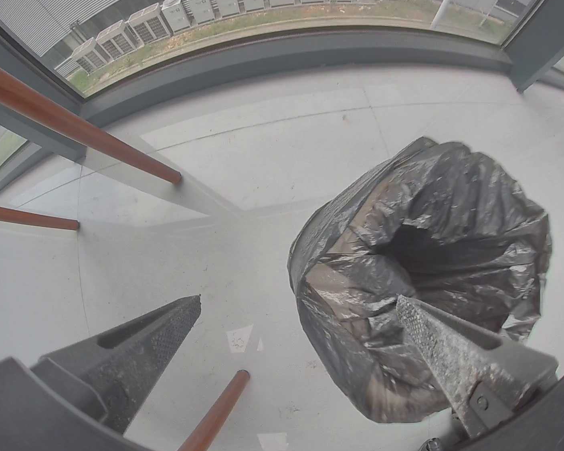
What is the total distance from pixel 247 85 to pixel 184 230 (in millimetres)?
364

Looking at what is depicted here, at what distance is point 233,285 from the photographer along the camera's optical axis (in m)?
0.391

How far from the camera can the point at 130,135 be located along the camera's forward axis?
440 millimetres

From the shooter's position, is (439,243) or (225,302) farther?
(225,302)

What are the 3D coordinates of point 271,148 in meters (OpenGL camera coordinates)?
(-0.022, 0.157, -0.410)

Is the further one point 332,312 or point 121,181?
point 121,181

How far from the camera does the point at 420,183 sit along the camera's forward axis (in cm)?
14.4

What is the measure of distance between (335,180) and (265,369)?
397 millimetres

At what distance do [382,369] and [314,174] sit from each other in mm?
341

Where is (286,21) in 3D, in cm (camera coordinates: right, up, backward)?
(0.7, 47.1, -34.9)

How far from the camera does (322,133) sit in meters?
0.406

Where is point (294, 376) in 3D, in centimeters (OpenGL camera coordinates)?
(2.1, -29.8, -36.8)

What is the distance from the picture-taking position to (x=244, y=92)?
428 mm

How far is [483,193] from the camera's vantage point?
0.144m

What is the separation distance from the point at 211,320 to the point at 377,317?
34.3cm

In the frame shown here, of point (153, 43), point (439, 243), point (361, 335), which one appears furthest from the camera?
point (153, 43)

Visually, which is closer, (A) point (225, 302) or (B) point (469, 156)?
(B) point (469, 156)

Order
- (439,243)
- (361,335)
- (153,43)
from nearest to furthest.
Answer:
(361,335), (439,243), (153,43)

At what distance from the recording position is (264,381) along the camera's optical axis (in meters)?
0.370

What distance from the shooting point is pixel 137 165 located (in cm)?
29.1

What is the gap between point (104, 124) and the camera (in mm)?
440

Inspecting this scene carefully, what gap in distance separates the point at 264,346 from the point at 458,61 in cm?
90.0

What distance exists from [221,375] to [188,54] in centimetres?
73.2
